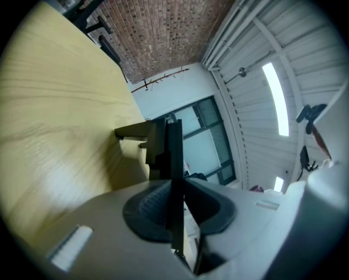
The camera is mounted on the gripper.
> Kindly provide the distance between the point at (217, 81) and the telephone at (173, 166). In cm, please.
Around 290.1 cm.
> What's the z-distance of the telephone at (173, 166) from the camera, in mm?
That's 105 mm.
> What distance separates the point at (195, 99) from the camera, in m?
2.204 m or so.
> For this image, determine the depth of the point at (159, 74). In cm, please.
It's roughly 199.0 cm from the lens.
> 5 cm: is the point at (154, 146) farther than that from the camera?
yes
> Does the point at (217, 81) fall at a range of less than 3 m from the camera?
yes
